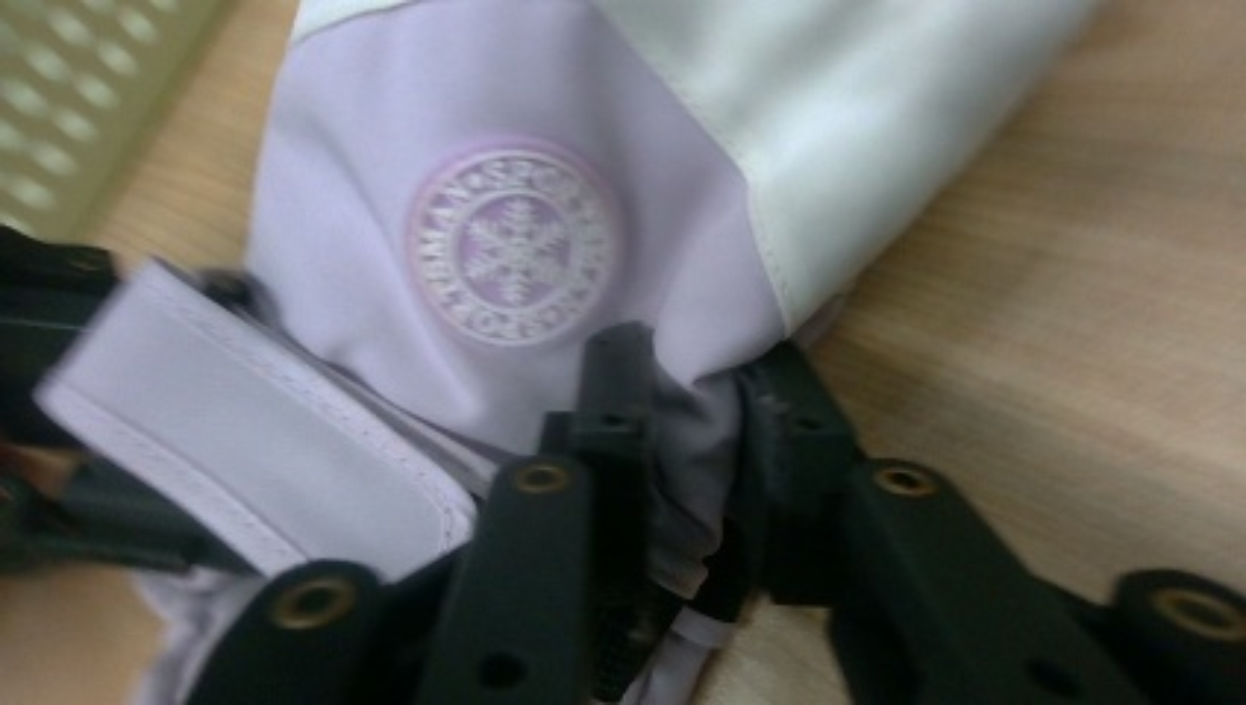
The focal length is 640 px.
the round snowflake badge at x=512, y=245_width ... 3.0 centimetres
